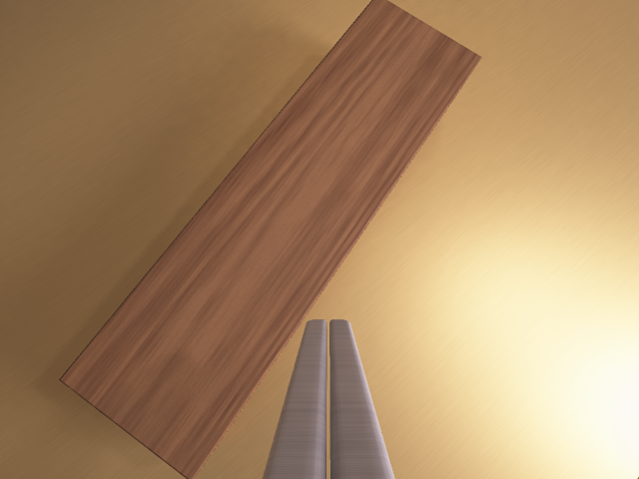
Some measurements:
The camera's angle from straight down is 15°.
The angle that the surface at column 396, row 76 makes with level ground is 0°.
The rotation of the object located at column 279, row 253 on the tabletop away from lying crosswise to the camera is 56°.
